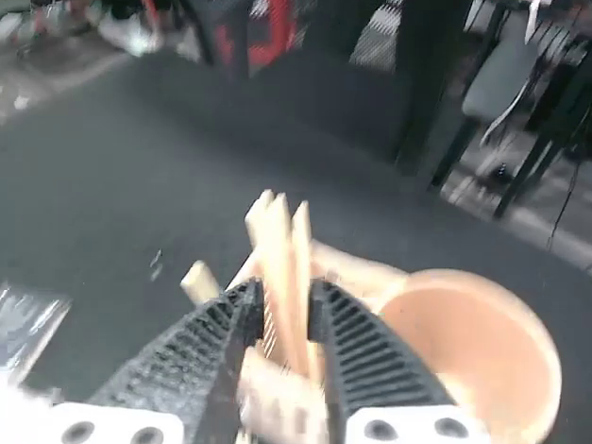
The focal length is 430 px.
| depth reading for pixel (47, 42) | 175 cm |
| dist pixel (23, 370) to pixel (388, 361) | 35 cm |
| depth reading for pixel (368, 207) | 42 cm |
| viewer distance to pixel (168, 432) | 7 cm |
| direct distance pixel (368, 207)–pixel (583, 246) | 103 cm |
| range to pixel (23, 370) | 34 cm |
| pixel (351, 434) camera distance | 7 cm |
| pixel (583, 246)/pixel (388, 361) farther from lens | pixel (583, 246) |
